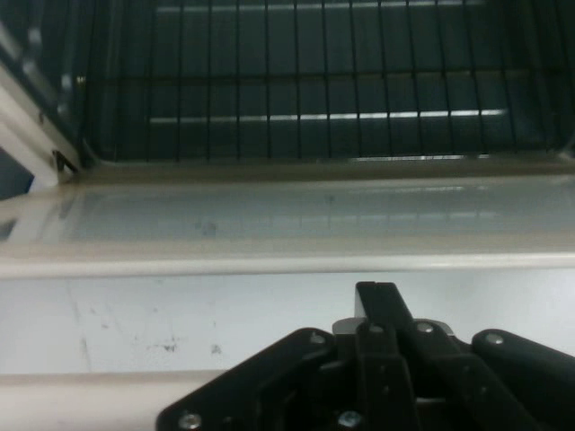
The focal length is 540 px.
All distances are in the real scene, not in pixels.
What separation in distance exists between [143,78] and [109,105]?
0.034 metres

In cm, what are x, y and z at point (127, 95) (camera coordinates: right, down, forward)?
(-12.6, -9.4, 42.9)

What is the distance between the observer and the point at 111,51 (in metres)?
0.426

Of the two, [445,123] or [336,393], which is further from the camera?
[445,123]

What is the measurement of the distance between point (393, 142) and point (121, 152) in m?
0.212

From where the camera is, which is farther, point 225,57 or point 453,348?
point 225,57

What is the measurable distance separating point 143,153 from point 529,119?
302 millimetres

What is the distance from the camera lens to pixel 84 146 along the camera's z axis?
415 mm

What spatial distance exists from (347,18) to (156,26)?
5.99 inches

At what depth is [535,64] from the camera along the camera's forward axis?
43.2cm

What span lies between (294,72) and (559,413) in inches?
13.94

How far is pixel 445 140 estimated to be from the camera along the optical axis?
426mm

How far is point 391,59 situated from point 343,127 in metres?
0.067

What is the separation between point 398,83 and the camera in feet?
1.417

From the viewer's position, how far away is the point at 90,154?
1.370 feet

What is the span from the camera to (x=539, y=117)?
0.427 m

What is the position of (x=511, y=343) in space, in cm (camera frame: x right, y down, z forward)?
(5.4, 3.1, 13.2)

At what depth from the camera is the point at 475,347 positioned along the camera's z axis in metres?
0.132

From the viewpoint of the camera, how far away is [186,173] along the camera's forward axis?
0.415 meters

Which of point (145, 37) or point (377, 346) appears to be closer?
point (377, 346)

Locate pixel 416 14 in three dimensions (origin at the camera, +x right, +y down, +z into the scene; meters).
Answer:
(0.103, -0.160, 0.438)
